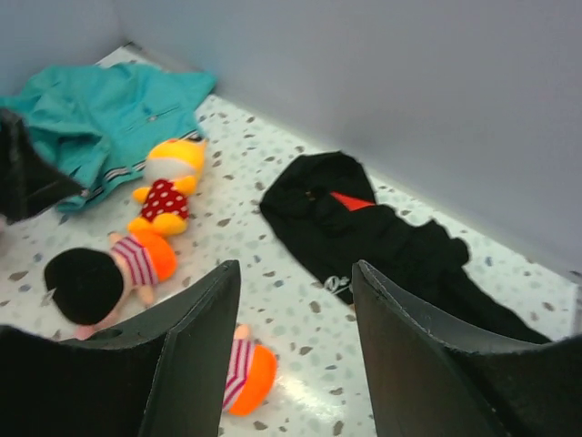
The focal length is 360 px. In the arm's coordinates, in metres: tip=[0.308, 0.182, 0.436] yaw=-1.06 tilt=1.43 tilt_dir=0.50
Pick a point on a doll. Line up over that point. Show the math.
Doll: pixel (92, 282)
Going straight down, the gripper lands at: (269, 387)
Error right in the picture ≈ -0.243 m
Error up in the picture ≈ 0.117 m
Picture right, in the arm's axes = (cos(yaw), sin(yaw)) = (cos(-1.06), sin(-1.06)) = (0.489, -0.872)
Picture up, in the arm's axes = (-sin(yaw), cos(yaw)) = (0.872, 0.489)
Move = error right * picture right + error up * picture up = -0.243 * (0.489, -0.872) + 0.117 * (0.872, 0.489) = (-0.017, 0.269) m
New position = tip + move = (0.308, 0.182) + (-0.017, 0.269) = (0.291, 0.451) m
Length of the move = sqrt((-0.017)^2 + 0.269^2) = 0.270 m
Lined up before moving (within 0.02 m)? 0.270 >= 0.02, so no
